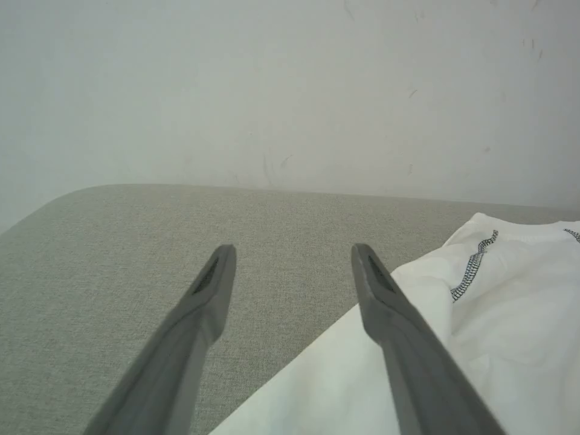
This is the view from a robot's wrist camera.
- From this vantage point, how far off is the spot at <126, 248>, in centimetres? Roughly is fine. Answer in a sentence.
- The range from the camera to the spot at <126, 248> is 30 cm.
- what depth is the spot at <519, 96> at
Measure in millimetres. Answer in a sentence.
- The distance between the lens and the spot at <519, 96> is 448 mm.
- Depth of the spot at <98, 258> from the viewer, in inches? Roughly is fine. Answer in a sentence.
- The estimated depth of the spot at <98, 258> from the camera is 11 in.
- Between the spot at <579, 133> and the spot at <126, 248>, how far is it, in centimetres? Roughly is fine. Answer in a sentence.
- From the spot at <126, 248> to the spot at <579, 133> it is 70 cm.
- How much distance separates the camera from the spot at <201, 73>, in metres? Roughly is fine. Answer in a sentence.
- In this image, the depth of the spot at <201, 73> is roughly 0.47 m.
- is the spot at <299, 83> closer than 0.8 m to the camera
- Yes.
